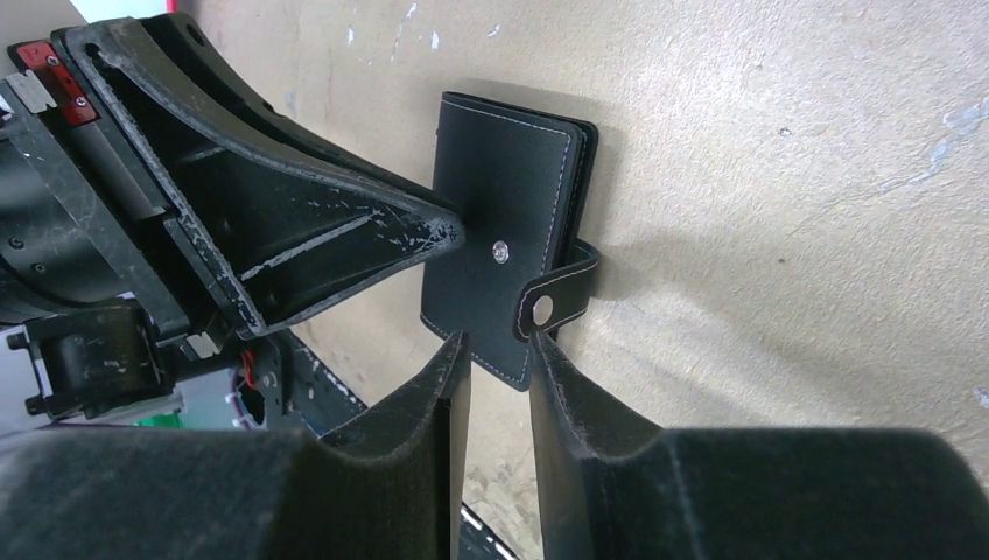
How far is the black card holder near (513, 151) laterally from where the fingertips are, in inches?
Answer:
0.2 to the right
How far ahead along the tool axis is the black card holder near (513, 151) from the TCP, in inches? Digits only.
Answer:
2.9
